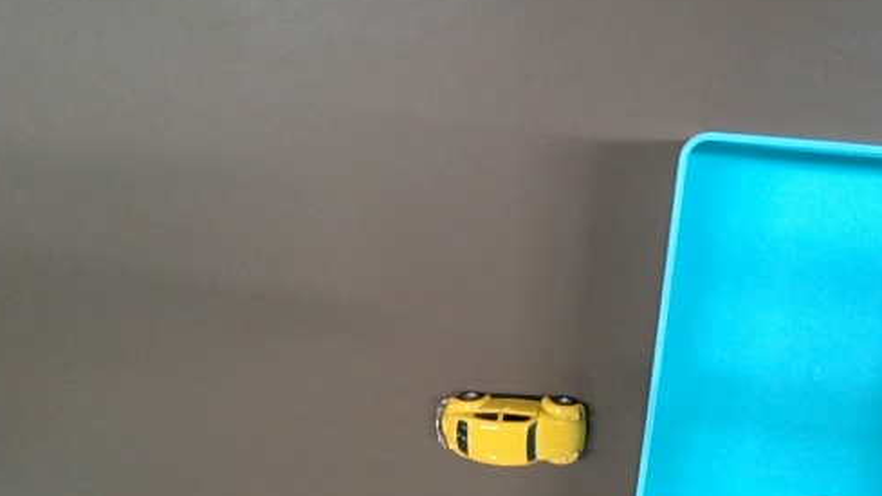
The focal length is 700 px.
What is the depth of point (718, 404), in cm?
50.0
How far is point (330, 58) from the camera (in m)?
0.467
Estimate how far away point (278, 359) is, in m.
0.534
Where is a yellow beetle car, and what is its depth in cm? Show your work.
Pixel: (486, 426)
Edge pixels: (436, 424), (586, 433)
Apparent size = √((586 - 436)² + (433 - 424)²) = 150 px
Real size ≈ 11.0 cm
Distance = focal length · real size / apparent size = 700 · 11.0 / 150 = 51.3 cm
